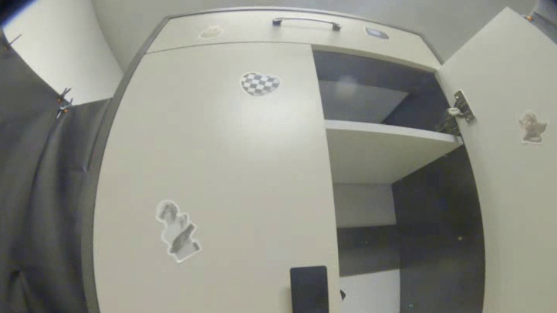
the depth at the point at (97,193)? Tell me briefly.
Its depth is about 215 mm.
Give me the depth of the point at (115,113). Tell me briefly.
It's 265 mm away.
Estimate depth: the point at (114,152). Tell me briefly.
Roughly 239 mm from the viewpoint.
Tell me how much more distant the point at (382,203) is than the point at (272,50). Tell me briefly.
Just about 193 mm.
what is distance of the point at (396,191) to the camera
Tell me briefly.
About 514 mm.
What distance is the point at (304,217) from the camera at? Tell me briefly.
I'd say 219 mm.
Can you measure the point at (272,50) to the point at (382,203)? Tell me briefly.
The distance is about 430 mm.
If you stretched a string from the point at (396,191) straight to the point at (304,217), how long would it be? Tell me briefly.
About 385 mm apart.
